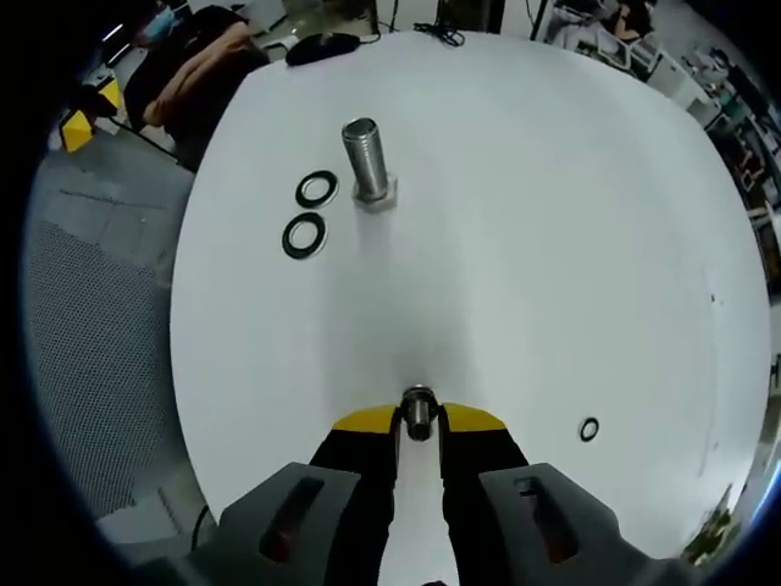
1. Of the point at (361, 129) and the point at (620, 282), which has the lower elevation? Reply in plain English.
It's the point at (620, 282).
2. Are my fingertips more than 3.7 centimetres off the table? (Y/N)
N.
